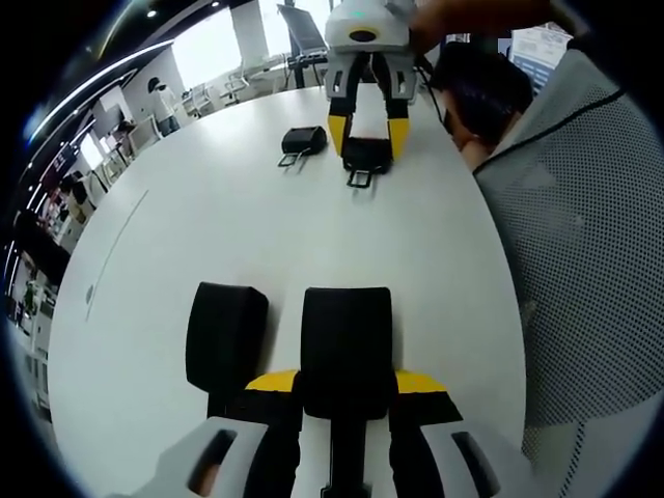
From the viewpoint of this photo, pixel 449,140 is 9.8 in away.
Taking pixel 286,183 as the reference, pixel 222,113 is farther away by 9.2 in.
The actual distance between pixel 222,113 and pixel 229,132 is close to 9.5 in.
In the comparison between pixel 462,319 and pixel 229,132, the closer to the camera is pixel 462,319.
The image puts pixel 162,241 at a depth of 7.9 in.
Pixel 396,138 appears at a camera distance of 7.7 in.
